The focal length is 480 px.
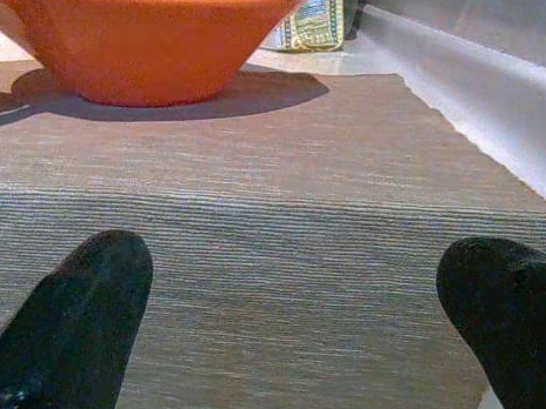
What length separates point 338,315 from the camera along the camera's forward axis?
0.174 m

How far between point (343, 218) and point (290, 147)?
0.062 meters

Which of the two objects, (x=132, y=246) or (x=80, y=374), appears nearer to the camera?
(x=80, y=374)

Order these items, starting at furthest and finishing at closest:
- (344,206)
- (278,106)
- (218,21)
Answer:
(278,106), (218,21), (344,206)

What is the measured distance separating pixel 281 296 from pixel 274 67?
0.870ft

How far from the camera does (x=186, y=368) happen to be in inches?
7.58

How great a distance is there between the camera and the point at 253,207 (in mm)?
158

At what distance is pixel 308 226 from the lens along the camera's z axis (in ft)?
0.520

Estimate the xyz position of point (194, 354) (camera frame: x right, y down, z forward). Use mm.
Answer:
(-32, 60, 188)

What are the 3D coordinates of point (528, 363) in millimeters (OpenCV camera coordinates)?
(41, 25, 75)

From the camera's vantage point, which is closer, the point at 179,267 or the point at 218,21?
the point at 179,267

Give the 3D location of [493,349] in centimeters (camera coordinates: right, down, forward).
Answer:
(3.9, 2.6, 8.4)

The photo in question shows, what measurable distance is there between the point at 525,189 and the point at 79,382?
0.161 meters

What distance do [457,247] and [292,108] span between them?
187 mm

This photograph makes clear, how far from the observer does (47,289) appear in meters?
0.071

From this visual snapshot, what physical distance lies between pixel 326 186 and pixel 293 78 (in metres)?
0.199

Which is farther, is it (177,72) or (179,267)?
(177,72)

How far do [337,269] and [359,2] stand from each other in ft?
1.849

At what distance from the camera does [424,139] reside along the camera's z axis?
22.4 cm

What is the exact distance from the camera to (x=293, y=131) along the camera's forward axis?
0.232m

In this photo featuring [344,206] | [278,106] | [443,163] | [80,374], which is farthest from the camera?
[278,106]

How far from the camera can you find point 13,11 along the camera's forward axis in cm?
20.3

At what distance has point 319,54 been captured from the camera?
0.474m
